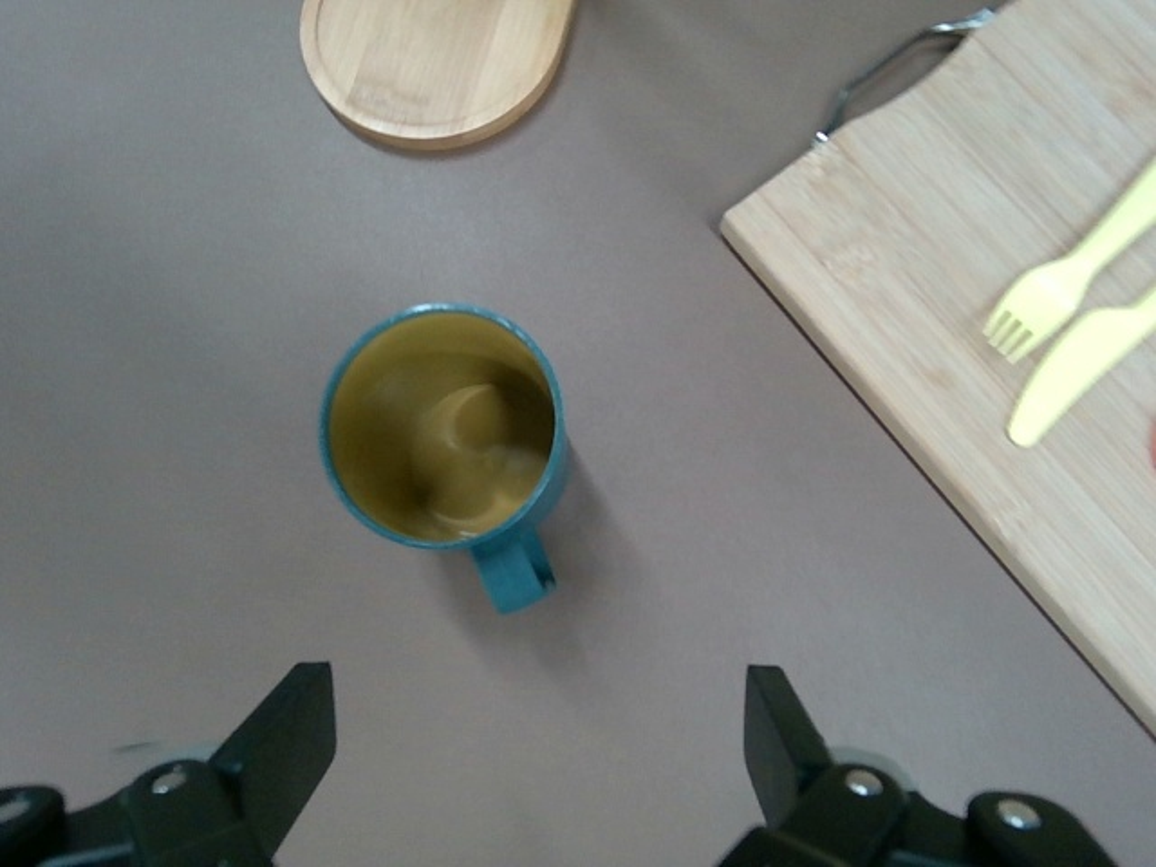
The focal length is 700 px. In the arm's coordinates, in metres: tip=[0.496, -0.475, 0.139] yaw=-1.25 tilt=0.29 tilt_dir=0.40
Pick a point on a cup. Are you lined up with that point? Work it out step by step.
Cup: pixel (443, 425)
Where the gripper would land: (571, 647)
Offset right in the image: about -0.058 m
Offset up in the image: about 0.102 m
Image right, in the arm's axes = (cos(yaw), sin(yaw)) = (cos(-1.25), sin(-1.25)) = (0.315, -0.949)
Image up, in the arm's axes = (-sin(yaw), cos(yaw)) = (0.949, 0.315)
Move = offset right * image right + offset up * image up = -0.058 * (0.315, -0.949) + 0.102 * (0.949, 0.315) = (0.079, 0.087) m
Goal = tip + move = (0.496, -0.475) + (0.079, 0.087) = (0.575, -0.388) m
Distance to move = sqrt(0.079^2 + 0.087^2) = 0.118 m
Lined up (within 0.02 m)? 0.118 >= 0.02, so no
